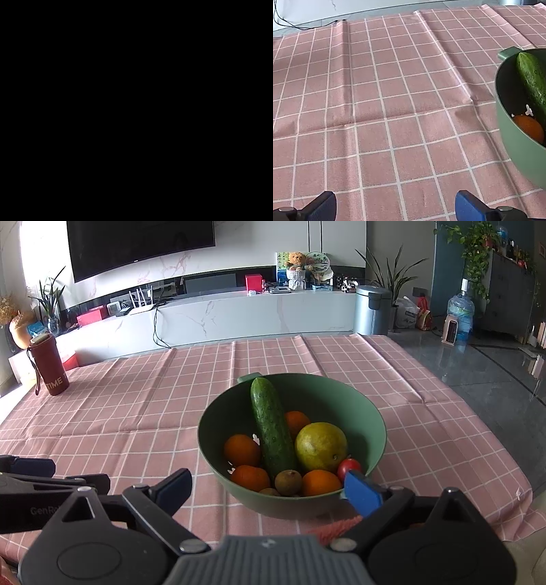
Tell me the distance between the camera and the point at x=353, y=194. Roughly is fine.
11 in
Estimate the camera's range to the point at x=488, y=154. Roughly is fine.
12 in
The point at x=444, y=159 — depth? Roughly is fine.
12 in
does the point at x=297, y=0 sit further than 100 in away from the lens
no
Is it more than 20 in from the camera to the point at x=318, y=187?
no
What's the camera depth reading for the point at x=455, y=38? Roughly is fine.
21 in
Depth reading at the point at x=428, y=87? Roughly is fine.
16 in
